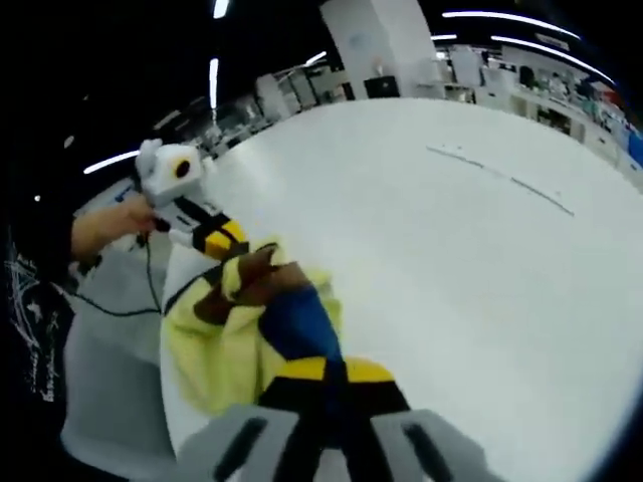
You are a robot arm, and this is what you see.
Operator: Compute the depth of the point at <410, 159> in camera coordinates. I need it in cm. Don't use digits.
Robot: thirty-two centimetres
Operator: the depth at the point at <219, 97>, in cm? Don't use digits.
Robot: three hundred sixty-seven centimetres
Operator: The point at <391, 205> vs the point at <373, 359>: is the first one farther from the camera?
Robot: yep
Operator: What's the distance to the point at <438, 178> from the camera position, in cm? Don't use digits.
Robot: twenty-six centimetres
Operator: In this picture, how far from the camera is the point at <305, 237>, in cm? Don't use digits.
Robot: twenty-six centimetres
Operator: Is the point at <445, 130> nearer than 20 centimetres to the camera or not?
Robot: nope
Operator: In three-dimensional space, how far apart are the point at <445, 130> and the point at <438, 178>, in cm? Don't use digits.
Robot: twenty-five centimetres
